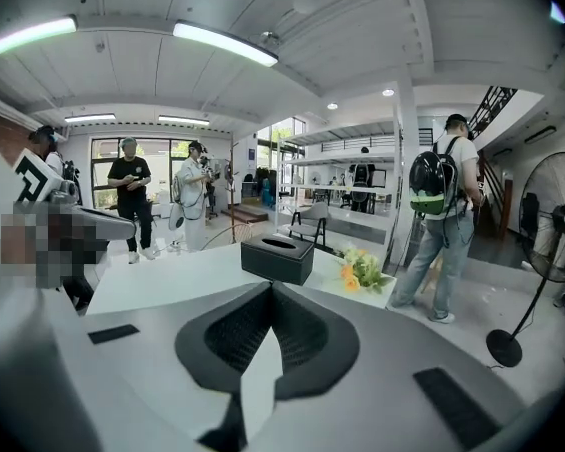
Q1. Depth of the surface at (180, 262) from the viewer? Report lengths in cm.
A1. Close to 47.5 centimeters.

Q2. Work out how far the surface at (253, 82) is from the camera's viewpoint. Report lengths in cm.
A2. I'd say 195.6 centimeters.

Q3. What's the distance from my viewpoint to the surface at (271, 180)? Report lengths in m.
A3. Close to 4.754 meters.

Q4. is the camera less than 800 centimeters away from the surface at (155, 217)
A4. Yes

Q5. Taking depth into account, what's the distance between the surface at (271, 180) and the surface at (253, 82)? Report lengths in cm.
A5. 298.0 centimeters or so.

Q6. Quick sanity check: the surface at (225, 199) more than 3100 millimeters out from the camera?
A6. Yes

